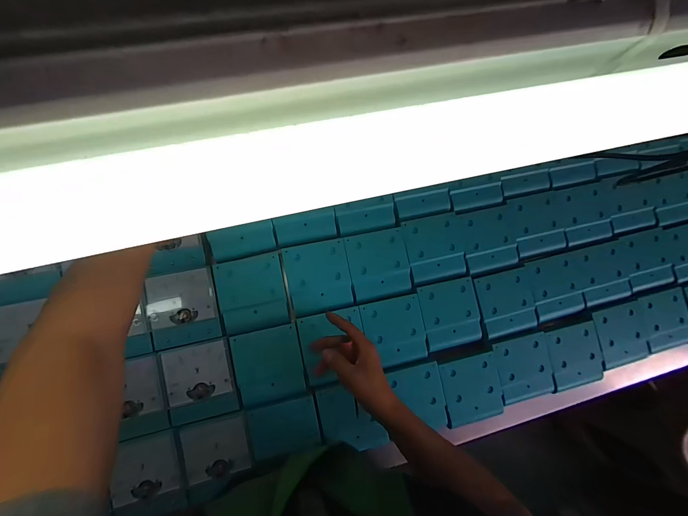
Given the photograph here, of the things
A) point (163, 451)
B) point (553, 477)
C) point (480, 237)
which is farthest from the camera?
point (553, 477)

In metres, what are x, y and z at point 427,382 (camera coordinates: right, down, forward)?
(0.137, 0.205, 0.518)

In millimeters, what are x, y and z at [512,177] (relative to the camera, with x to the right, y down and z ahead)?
(305, -145, 567)

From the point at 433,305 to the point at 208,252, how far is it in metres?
0.376

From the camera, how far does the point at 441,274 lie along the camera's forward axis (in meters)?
0.533

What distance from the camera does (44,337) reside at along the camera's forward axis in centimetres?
24.5

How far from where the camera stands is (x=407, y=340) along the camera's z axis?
0.519 meters

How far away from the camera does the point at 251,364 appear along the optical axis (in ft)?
1.573

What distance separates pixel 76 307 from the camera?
26.6cm

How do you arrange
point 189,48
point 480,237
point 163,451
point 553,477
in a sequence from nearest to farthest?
point 189,48 < point 163,451 < point 480,237 < point 553,477

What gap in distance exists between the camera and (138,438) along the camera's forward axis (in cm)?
45.2

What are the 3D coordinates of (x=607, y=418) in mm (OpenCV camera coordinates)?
(970, 591, 1155)

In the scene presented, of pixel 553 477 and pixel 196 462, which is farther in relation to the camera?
pixel 553 477

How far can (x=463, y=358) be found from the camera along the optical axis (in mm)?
527

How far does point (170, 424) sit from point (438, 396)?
41.4 cm

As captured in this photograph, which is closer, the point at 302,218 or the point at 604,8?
the point at 604,8

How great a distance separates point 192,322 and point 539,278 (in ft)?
1.938

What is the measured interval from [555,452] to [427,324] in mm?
1255

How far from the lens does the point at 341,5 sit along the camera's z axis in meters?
0.085

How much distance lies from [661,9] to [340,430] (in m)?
0.519

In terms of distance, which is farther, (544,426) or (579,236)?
(544,426)

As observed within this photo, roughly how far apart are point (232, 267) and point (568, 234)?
593 millimetres

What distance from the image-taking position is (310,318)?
0.496m
